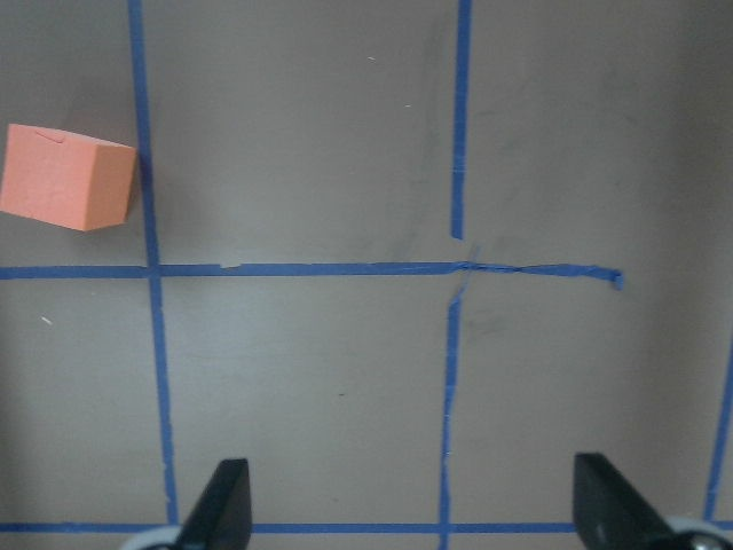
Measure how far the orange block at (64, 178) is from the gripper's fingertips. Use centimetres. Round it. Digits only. 32
